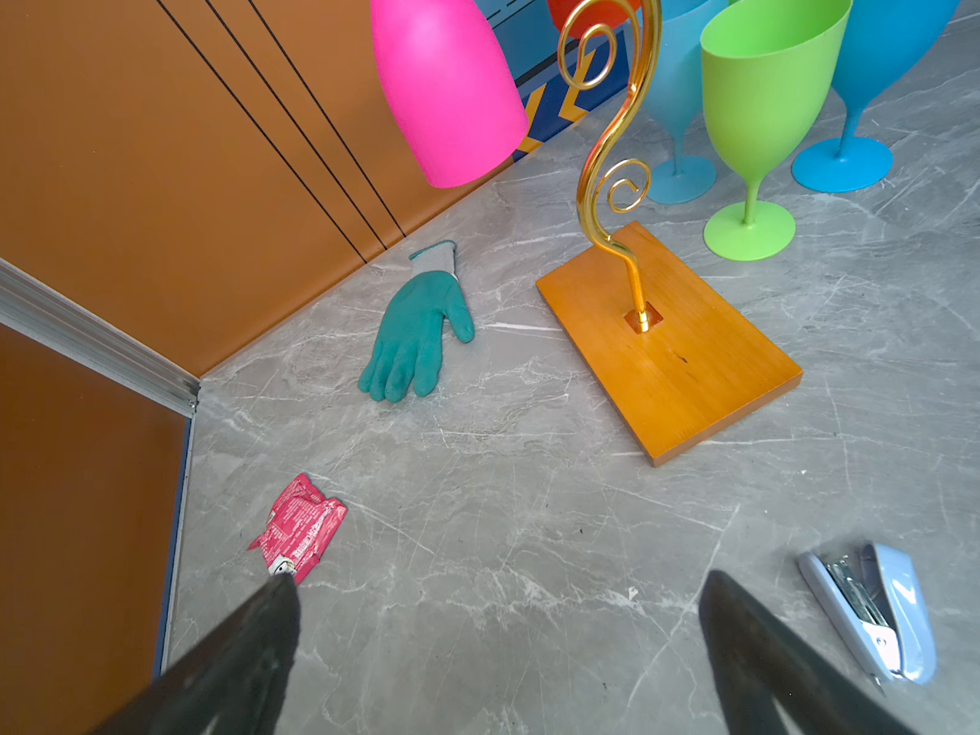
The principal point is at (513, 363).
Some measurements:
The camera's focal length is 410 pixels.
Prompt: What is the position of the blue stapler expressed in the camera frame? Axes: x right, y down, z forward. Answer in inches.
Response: (7.7, 4.5, 8.6)

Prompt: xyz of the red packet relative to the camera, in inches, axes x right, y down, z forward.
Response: (-7.3, 5.5, 15.4)

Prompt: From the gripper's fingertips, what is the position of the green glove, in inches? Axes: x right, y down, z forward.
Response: (-4.0, -2.3, 14.0)

